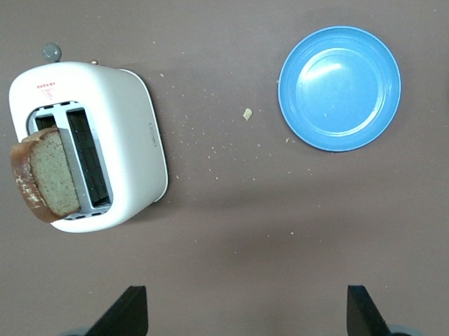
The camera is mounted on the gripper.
(1) Scanning the image from right to left, would you reach the toaster before or after the gripper?
Solution: After.
(2) If this image were rotated 180 degrees, which side of the gripper would the toaster be on, right or left?
Solution: Right.
